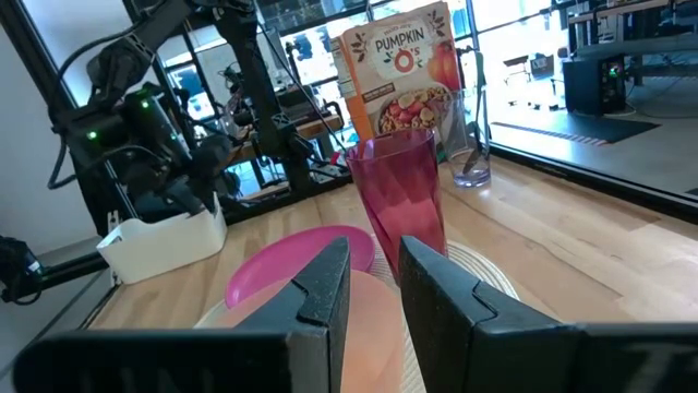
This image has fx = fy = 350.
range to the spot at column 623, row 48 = 284cm
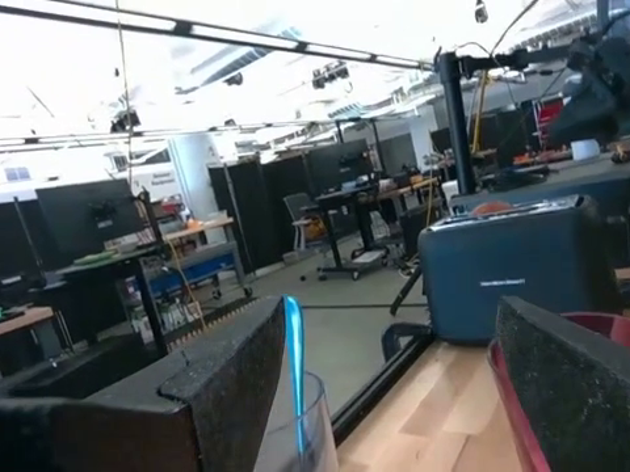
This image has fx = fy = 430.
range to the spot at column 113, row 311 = 424cm
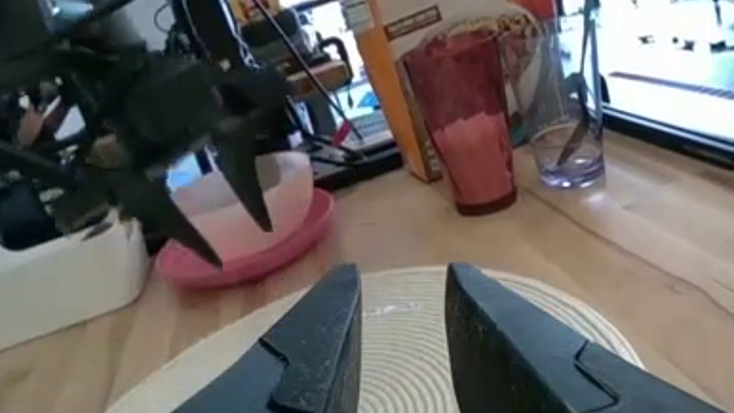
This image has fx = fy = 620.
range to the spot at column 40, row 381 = 53cm
